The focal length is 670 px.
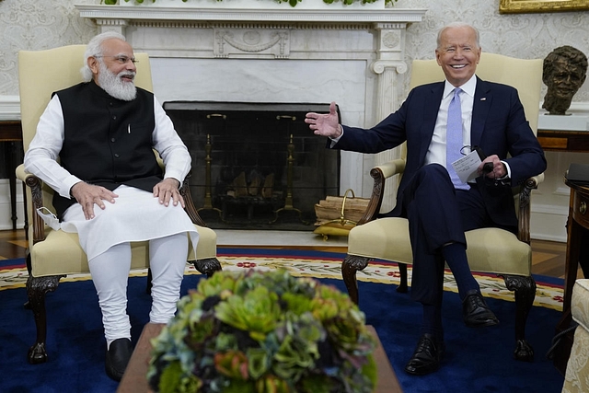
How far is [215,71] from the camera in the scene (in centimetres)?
495

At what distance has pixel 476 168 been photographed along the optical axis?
102 inches

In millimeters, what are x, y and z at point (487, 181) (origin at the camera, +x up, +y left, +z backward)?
(57, -751, -2621)

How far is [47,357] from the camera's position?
2.50m

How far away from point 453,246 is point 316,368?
4.66 ft

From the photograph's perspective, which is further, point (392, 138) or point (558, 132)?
point (558, 132)

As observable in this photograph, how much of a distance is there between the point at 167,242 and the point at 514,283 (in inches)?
50.8

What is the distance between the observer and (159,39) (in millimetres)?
4867

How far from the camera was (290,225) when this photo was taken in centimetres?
503

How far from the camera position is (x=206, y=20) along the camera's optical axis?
15.5ft

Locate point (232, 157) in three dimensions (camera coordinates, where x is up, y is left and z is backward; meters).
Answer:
(0.29, 0.47, -5.05)

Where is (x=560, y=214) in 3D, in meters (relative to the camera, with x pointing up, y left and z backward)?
(-0.13, -1.88, -4.75)

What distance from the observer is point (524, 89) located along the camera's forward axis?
9.95 feet

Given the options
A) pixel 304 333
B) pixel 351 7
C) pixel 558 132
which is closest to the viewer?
pixel 304 333

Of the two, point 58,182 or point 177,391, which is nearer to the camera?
point 177,391

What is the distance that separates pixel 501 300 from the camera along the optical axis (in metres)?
3.32

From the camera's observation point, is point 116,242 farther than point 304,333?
Yes

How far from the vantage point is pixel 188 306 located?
1.12 meters

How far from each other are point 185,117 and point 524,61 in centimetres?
265

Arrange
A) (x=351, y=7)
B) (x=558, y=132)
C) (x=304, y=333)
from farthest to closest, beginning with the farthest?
(x=351, y=7) → (x=558, y=132) → (x=304, y=333)

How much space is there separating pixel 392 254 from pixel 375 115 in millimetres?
2558

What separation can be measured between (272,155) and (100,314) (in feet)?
7.63

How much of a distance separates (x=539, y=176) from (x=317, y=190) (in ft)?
7.94
